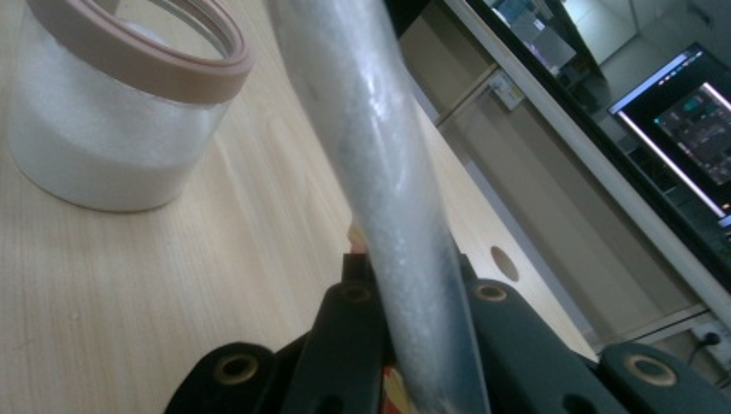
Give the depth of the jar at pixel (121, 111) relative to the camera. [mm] around 143mm
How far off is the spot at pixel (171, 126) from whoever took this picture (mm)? around 155mm
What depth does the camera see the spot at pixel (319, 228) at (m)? around 0.27m
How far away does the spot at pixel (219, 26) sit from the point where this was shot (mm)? around 173mm
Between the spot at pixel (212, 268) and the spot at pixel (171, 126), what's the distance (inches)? around 3in
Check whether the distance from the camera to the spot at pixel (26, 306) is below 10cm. no
